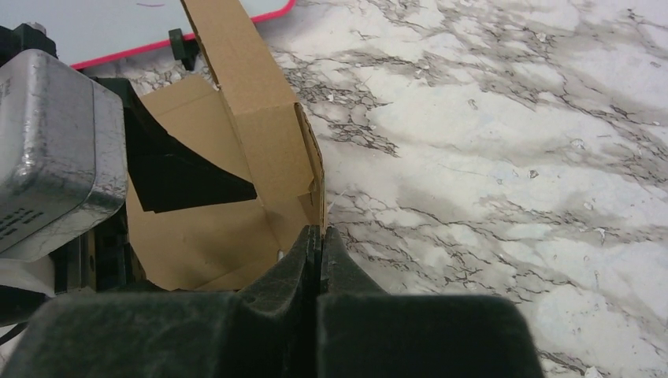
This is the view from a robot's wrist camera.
To push the cardboard at 207,247 aside, should the gripper travel along the right or left part of the frame?
Answer: Left
To find the cardboard at 207,247 in a copy of this photo rotated 180 degrees, should you look on the right or left?
Answer: Right
